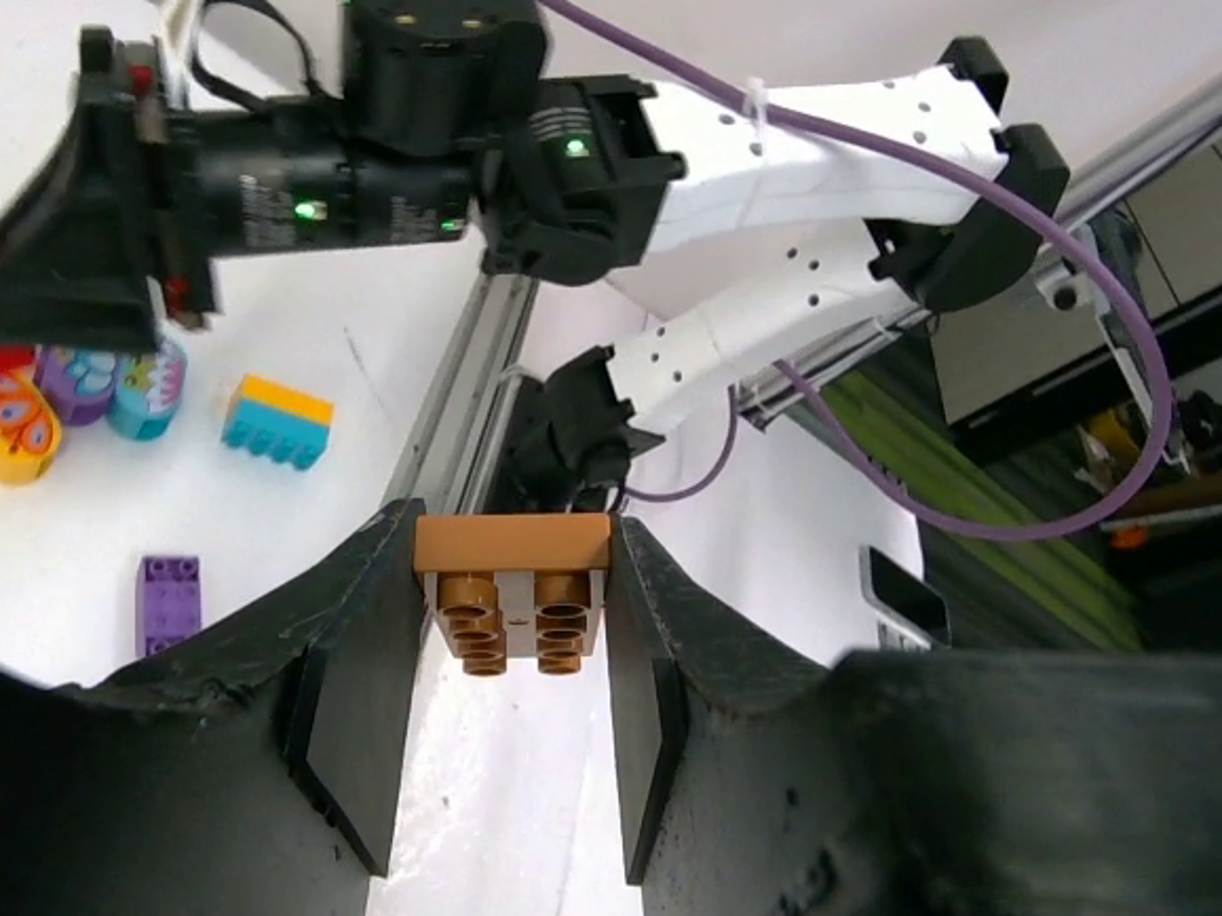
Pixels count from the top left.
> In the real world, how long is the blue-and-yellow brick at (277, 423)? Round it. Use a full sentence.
The longest side of the blue-and-yellow brick at (277, 423) is approximately 0.07 m.
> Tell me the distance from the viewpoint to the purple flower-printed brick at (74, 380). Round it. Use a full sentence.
The depth at the purple flower-printed brick at (74, 380) is 0.48 m.
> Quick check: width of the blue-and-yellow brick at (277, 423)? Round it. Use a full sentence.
Width-wise, the blue-and-yellow brick at (277, 423) comes in at 0.05 m.
